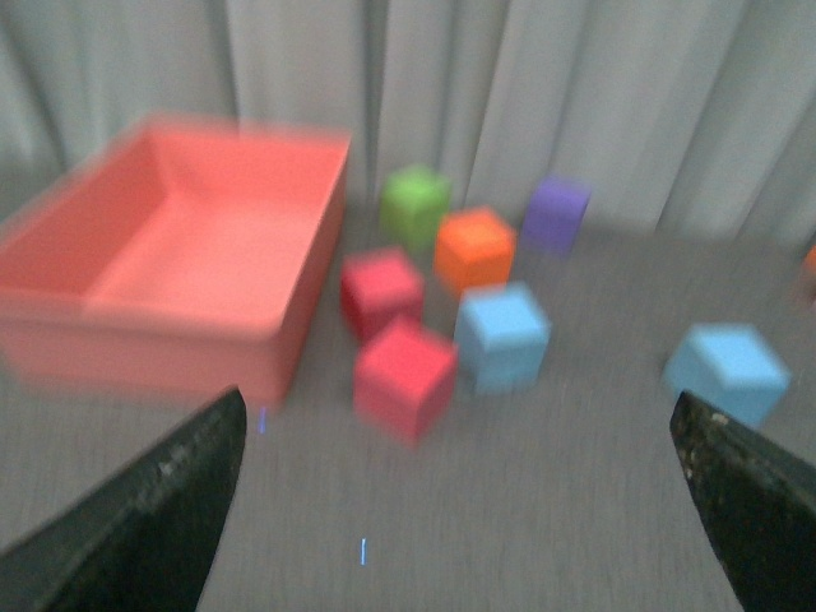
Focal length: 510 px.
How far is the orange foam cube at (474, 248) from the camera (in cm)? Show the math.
Real span ≈ 9.3 cm
Endpoints: (434, 262), (515, 236)
Apparent span = sqrt((515 - 434)^2 + (262 - 236)^2) = 85 px
Distance = focal length * real span / apparent span = 510 * 9.3 / 85 = 55.8 cm
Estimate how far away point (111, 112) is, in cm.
67.0
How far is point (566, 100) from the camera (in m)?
0.62
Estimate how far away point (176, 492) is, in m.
0.07
